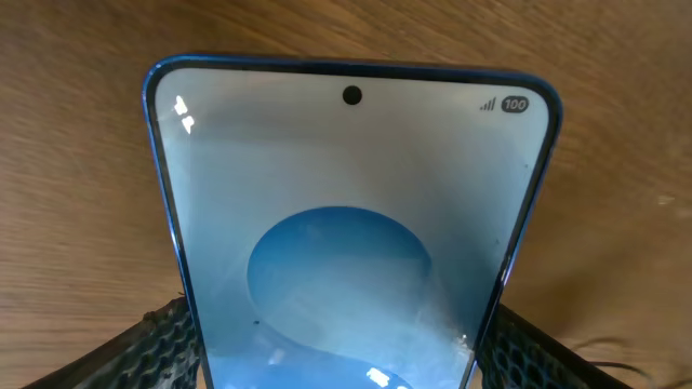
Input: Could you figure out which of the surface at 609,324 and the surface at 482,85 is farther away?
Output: The surface at 609,324.
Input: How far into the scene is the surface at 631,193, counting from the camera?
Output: 249 mm.
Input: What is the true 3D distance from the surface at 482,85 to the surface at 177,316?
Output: 82 mm.
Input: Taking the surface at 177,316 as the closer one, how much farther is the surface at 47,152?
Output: 47 mm.
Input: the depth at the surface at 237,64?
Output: 65 mm.
